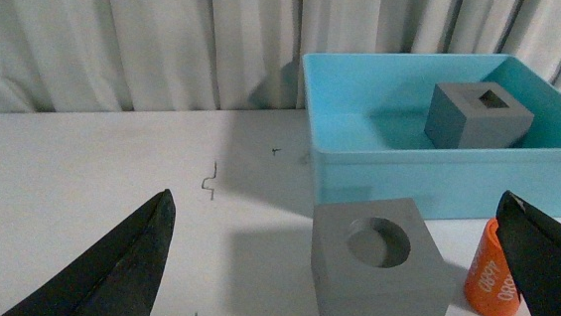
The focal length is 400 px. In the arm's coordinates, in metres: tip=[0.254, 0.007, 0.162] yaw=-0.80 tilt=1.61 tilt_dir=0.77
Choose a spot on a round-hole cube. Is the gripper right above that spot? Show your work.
Round-hole cube: pixel (380, 270)
Where the gripper would land: below the picture
Error right in the picture ≈ 0.063 m
Error up in the picture ≈ 0.120 m
Picture right, in the arm's axes = (cos(yaw), sin(yaw)) = (cos(-0.80), sin(-0.80)) = (0.697, -0.717)
Picture up, in the arm's axes = (-sin(yaw), cos(yaw)) = (0.717, 0.697)
Move = error right · picture right + error up · picture up = 0.063 · (0.697, -0.717) + 0.120 · (0.717, 0.697) = (0.130, 0.038) m
Target = tip + move = (0.254, 0.007) + (0.130, 0.038) = (0.384, 0.045) m
Length of the move = √(0.130² + 0.038²) = 0.135 m
Lined up (within 0.02 m)? 0.135 ≥ 0.02, so no
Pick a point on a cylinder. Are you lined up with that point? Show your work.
Cylinder: pixel (490, 277)
Where the gripper would land: below the picture
Error right in the picture ≈ 0.161 m
Error up in the picture ≈ 0.140 m
Picture right, in the arm's axes = (cos(yaw), sin(yaw)) = (cos(-0.80), sin(-0.80)) = (0.697, -0.717)
Picture up, in the arm's axes = (-sin(yaw), cos(yaw)) = (0.717, 0.697)
Move = error right · picture right + error up · picture up = 0.161 · (0.697, -0.717) + 0.140 · (0.717, 0.697) = (0.213, -0.018) m
Target = tip + move = (0.254, 0.007) + (0.213, -0.018) = (0.467, -0.011) m
Length of the move = √(0.213² + (-0.018)²) = 0.214 m
Lined up (within 0.02 m)? 0.214 ≥ 0.02, so no
